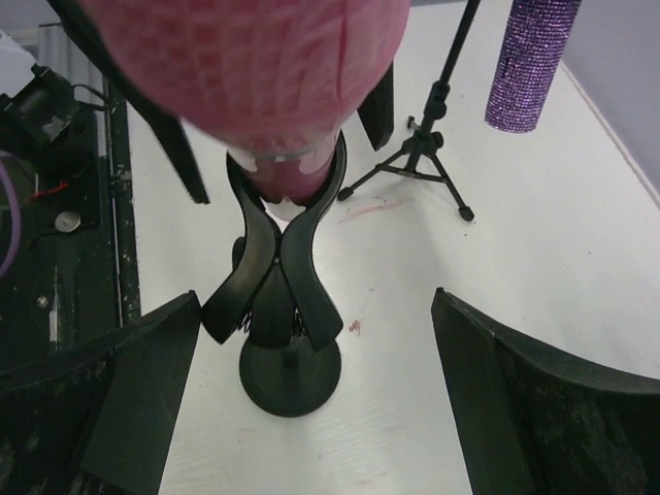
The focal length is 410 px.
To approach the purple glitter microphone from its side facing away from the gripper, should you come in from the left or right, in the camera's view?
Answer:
right
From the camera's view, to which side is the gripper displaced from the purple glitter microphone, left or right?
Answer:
left
